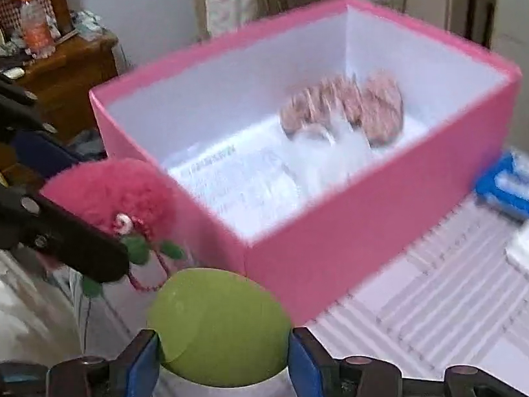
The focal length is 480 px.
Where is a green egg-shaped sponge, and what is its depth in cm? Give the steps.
Location: (223, 331)
Edges: (210, 386), (226, 271)
Size in the image = sqrt((226 - 210)**2 + (386 - 271)**2) = 116 px
True size ~ 3.7 cm
Distance = focal length * true size / size in the image = 480 * 3.7 / 116 = 15.3 cm
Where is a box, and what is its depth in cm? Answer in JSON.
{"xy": [209, 100], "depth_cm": 40.9}
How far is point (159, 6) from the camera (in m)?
1.479
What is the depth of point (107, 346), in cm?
32.1
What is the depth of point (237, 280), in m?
0.154
